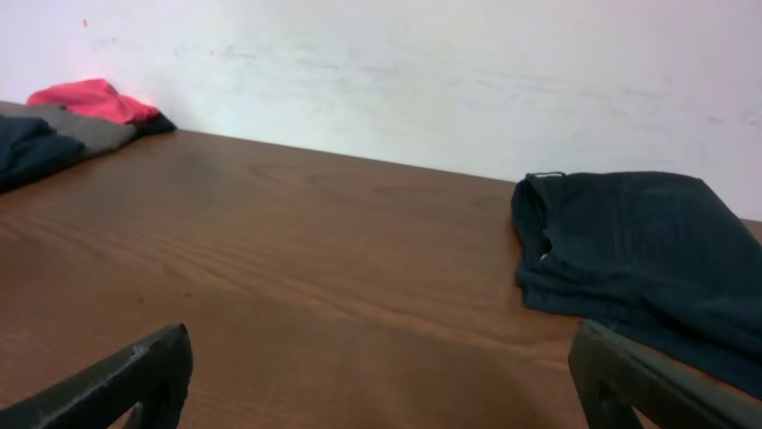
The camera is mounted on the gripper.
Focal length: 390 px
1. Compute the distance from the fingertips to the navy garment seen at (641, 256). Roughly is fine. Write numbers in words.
Four hundred thirteen millimetres.
